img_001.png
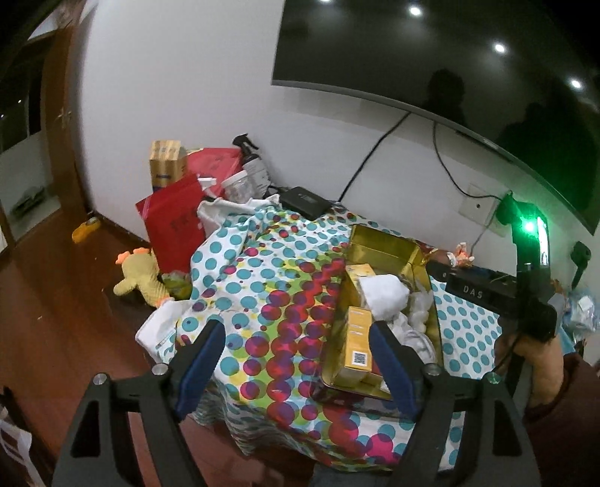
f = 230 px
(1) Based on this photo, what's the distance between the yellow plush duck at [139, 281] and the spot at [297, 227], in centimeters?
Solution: 38cm
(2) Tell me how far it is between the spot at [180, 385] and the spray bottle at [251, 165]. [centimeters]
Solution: 57cm
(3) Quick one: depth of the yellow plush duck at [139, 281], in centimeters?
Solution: 43cm
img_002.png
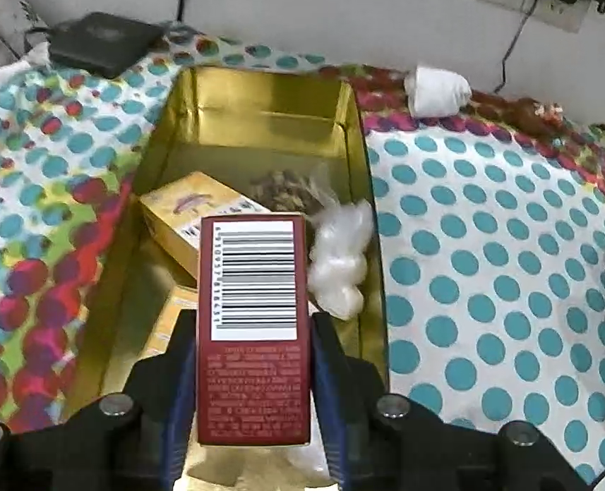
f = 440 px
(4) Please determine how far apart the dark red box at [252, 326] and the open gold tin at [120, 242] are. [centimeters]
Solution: 17cm
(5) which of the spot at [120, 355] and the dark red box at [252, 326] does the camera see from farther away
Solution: the spot at [120, 355]
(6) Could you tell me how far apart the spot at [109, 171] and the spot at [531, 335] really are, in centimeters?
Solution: 36cm
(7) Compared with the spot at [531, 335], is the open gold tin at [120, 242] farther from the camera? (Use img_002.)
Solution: nope
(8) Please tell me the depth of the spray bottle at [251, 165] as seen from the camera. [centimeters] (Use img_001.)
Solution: 55cm
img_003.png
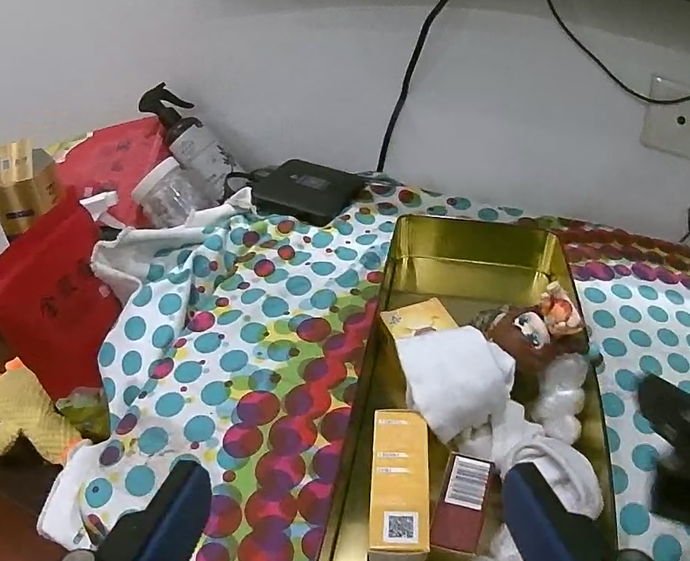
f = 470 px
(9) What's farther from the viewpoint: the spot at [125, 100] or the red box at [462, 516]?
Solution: the spot at [125, 100]
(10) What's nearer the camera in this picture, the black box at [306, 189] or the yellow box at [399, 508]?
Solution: the yellow box
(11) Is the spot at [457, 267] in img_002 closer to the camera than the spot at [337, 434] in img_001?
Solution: nope
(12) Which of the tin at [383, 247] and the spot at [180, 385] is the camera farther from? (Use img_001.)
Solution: the tin at [383, 247]
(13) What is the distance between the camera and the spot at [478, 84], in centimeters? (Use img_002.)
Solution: 48cm
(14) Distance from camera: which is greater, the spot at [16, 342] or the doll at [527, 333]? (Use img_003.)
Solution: the spot at [16, 342]
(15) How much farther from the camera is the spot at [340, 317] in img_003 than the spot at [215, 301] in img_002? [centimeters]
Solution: 30cm
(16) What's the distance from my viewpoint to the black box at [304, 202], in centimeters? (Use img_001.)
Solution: 55cm
